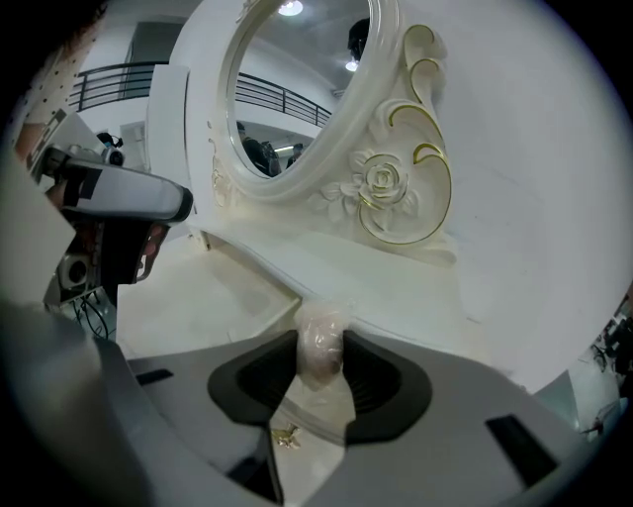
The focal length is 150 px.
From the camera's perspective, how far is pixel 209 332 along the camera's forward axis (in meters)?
0.177

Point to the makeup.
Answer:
(321, 341)

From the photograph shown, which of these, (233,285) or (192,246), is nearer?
(233,285)

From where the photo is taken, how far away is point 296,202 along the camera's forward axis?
0.271m

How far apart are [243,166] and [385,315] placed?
0.445m

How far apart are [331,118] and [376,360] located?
26.0cm

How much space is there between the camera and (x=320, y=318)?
10.6 centimetres

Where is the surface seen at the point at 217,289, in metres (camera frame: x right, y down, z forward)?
(-0.202, 0.066, 0.259)

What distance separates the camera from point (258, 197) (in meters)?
0.313

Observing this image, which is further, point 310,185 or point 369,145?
point 310,185

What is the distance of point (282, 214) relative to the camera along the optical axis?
1.012 feet

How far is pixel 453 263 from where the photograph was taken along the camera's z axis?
0.505ft

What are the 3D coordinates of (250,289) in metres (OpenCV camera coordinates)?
(-0.130, 0.063, 0.266)

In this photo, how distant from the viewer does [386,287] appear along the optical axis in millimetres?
147

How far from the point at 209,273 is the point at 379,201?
37.0cm

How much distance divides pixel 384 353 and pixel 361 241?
0.175m

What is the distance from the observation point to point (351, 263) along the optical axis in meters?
0.187

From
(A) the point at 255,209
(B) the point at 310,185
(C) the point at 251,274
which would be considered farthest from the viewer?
(A) the point at 255,209
